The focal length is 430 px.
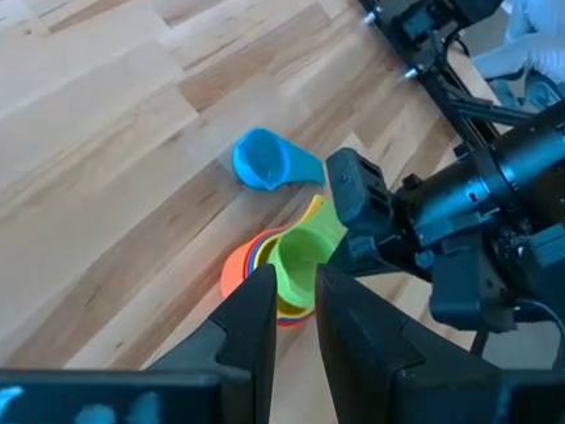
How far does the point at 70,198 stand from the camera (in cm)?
34.2

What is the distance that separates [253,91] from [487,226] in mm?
310

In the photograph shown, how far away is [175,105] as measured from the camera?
423mm

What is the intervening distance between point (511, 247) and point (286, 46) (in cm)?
38.5

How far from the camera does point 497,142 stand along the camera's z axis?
0.271 metres

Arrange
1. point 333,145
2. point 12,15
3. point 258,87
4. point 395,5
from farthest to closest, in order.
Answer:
point 395,5 > point 333,145 > point 258,87 > point 12,15

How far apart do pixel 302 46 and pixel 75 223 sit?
0.371 m

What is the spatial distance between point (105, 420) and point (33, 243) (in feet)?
1.093

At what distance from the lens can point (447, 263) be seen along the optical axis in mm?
276

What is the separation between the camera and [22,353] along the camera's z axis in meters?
0.295

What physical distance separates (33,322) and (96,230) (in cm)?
8.4

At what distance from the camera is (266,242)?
363 millimetres

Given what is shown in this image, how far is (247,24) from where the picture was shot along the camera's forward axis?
0.511 meters

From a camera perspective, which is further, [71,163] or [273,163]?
[273,163]

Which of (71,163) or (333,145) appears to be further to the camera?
(333,145)

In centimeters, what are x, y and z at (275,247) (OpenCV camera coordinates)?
(-0.6, 3.0, 36.1)

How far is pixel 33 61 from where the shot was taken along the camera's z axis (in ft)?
1.165

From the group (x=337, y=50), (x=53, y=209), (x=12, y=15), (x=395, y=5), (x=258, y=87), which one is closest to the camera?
(x=53, y=209)

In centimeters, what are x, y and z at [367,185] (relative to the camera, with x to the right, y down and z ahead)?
(5.2, -1.6, 26.4)

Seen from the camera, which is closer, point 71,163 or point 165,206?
point 71,163

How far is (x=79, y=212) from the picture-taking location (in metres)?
0.343

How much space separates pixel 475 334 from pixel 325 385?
27.7 cm

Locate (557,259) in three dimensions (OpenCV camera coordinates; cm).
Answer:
(12.8, 2.2, 20.3)
